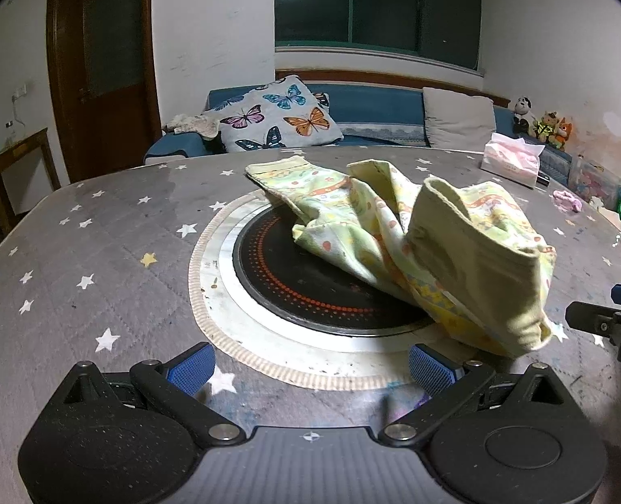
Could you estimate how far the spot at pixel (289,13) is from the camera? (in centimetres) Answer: 189.8 centimetres from the camera.
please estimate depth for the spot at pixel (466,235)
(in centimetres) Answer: About 13.4 centimetres.
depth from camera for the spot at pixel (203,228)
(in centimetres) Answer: Its depth is about 32.0 centimetres.
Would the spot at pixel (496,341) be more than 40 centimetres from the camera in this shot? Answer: no
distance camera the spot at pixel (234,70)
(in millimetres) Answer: I'd estimate 1604 millimetres.
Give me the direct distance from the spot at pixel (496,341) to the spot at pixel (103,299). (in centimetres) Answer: 31.7 centimetres
